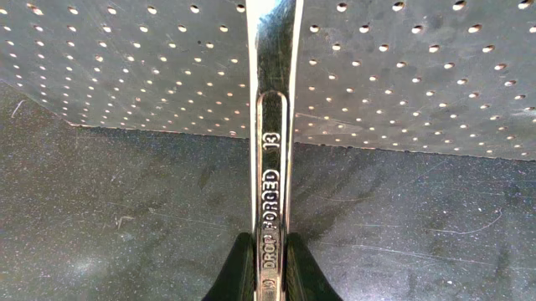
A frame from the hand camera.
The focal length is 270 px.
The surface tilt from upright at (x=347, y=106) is 5°.
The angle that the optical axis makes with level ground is 69°.
